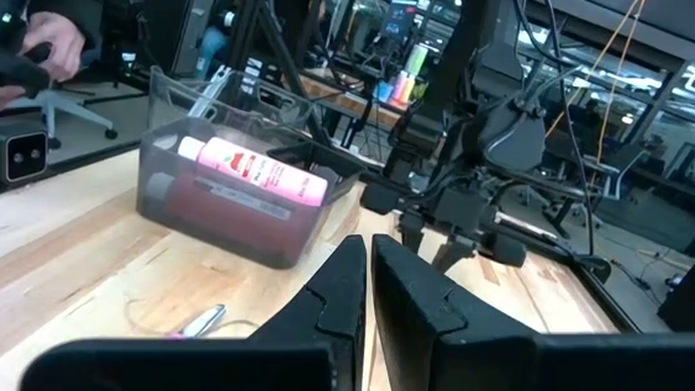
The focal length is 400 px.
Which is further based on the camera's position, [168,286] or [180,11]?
[180,11]

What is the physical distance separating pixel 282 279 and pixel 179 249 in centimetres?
10.2

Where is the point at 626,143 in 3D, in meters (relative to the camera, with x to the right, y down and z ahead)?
(2.681, -0.499, 3.876)

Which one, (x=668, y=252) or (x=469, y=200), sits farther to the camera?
(x=668, y=252)

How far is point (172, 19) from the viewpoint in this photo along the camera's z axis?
3.265 m

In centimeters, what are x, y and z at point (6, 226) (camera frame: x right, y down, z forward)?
(-28.0, 2.5, 31.9)

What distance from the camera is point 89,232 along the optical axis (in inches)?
13.75

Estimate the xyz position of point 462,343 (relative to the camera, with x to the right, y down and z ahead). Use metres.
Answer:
(0.014, 0.019, 0.051)

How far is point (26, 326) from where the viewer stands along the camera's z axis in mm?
253

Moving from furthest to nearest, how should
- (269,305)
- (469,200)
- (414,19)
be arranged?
(414,19) > (469,200) > (269,305)

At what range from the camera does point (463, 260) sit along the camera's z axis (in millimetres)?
608

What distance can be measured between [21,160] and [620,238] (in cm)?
490.5

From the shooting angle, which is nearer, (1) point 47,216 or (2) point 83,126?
(1) point 47,216

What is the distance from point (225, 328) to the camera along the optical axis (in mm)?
315

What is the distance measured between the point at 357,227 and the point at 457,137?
0.195 m

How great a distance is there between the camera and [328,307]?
6.7 centimetres

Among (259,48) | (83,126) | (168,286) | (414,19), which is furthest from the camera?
(414,19)

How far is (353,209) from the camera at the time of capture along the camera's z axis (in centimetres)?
62.7

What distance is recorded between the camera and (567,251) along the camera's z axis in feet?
2.531

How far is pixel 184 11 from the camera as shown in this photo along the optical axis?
3.226 m

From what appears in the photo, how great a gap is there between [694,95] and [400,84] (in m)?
3.433

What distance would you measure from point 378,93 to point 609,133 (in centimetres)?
307.4

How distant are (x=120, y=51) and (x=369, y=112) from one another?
1.145m
